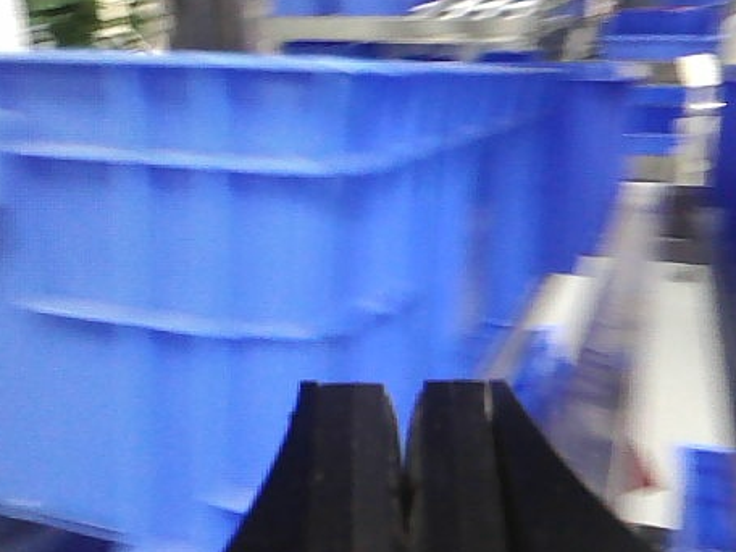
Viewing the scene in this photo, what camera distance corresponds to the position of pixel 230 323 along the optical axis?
0.767 feet

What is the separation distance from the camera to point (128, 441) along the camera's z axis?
0.252 meters

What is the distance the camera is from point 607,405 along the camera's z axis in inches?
14.29

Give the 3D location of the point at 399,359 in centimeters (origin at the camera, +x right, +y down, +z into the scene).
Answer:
(1.1, 3.0, 29.6)

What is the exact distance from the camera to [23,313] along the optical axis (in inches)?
9.80

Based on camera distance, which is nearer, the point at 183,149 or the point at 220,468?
the point at 183,149

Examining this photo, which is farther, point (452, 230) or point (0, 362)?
point (452, 230)

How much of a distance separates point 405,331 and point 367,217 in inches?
2.64

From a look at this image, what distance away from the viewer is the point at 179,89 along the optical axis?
8.25 inches

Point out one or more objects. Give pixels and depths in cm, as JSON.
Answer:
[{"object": "blue bin", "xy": [210, 283], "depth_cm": 23.1}]

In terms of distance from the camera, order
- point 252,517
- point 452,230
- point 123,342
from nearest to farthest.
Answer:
point 252,517, point 123,342, point 452,230

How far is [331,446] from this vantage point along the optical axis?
9.7 centimetres

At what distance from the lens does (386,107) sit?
0.238 metres

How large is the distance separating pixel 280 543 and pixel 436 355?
0.274m

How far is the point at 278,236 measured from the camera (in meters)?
0.223

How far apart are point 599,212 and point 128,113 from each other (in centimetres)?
52.0

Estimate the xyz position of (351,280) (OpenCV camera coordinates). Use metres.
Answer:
(-0.005, 0.001, 0.246)

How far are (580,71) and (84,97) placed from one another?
0.469 metres
